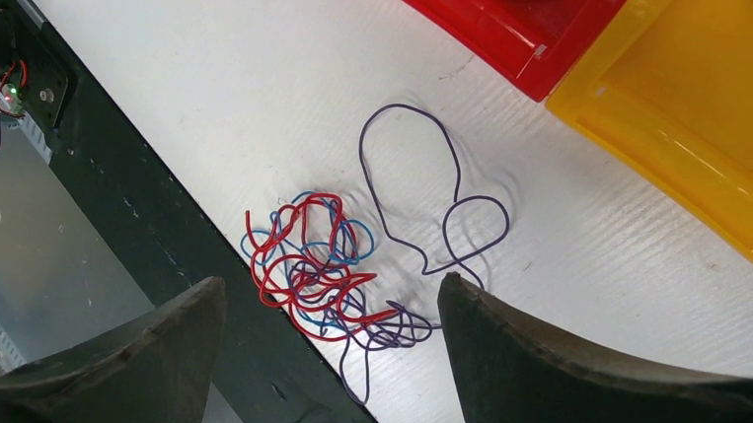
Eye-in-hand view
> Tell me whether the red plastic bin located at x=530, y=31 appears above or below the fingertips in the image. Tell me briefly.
The red plastic bin located at x=530, y=31 appears above the fingertips in the image.
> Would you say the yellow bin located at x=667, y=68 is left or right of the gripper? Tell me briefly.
Hmm, right.
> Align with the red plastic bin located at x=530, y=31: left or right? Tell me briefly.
Right, as far as I can tell.
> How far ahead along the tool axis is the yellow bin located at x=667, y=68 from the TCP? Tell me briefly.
Around 99 mm forward.
